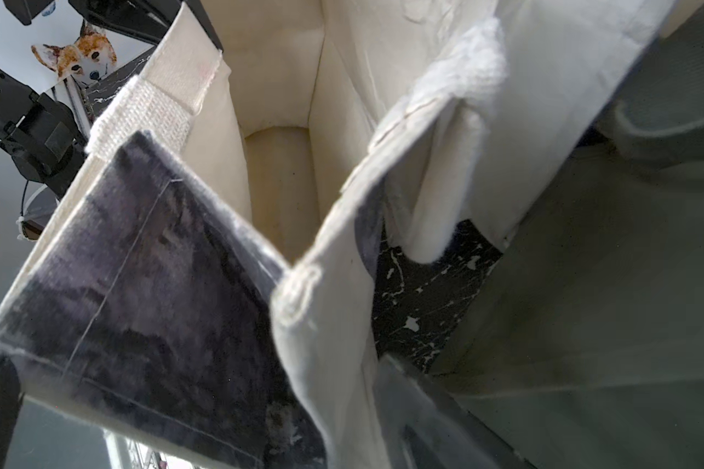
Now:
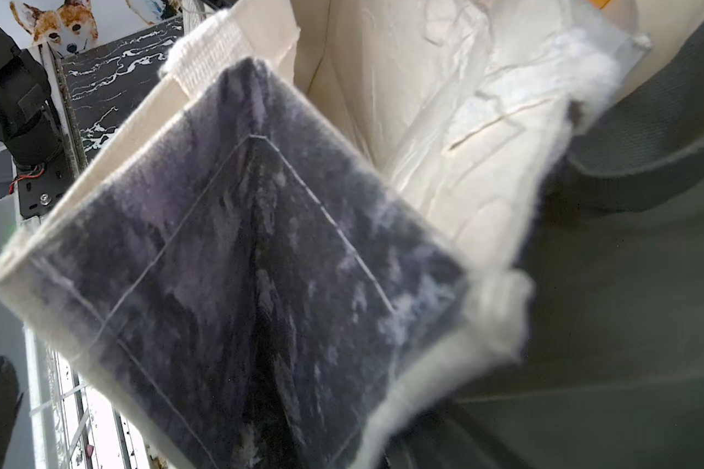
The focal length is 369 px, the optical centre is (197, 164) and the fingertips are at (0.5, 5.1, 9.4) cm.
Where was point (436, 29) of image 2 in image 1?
[417, 9]
